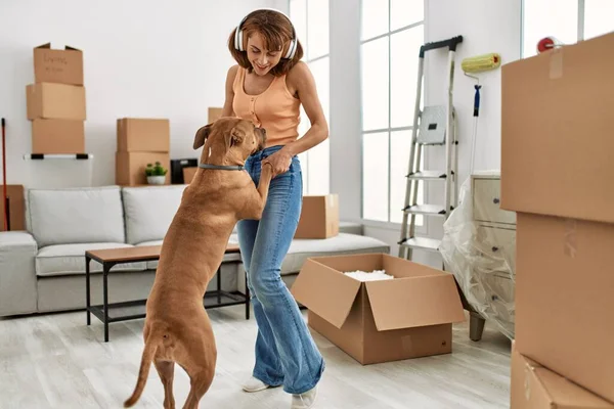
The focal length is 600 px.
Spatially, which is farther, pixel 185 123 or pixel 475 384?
pixel 185 123

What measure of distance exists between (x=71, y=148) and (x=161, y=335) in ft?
11.7

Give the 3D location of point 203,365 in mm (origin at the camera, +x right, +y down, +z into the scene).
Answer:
(-287, 445, 1665)

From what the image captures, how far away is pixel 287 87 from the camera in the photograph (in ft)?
6.69

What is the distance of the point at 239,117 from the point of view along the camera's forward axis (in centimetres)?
210

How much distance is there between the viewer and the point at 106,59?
5297 mm

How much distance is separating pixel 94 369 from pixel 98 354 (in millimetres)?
245

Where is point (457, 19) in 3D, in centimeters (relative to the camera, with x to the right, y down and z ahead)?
(94, -115, 375)

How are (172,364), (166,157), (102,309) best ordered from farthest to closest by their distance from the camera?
(166,157)
(102,309)
(172,364)

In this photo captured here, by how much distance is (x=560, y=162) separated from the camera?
131 cm

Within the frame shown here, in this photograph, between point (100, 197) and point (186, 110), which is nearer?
point (100, 197)

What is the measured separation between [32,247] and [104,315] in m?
0.82

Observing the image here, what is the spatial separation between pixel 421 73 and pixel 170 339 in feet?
9.22

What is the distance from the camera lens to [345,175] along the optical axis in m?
4.99

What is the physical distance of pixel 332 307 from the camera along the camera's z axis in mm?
2809

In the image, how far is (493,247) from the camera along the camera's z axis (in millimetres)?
2859

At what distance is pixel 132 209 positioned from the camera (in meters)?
4.34

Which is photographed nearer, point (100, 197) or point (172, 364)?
point (172, 364)

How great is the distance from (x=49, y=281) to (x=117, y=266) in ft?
1.31

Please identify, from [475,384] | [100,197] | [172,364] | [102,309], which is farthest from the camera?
[100,197]

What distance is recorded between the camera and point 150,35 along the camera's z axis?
5473mm

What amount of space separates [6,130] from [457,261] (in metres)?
3.87

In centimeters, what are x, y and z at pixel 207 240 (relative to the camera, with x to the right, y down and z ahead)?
(-30, 11, 179)
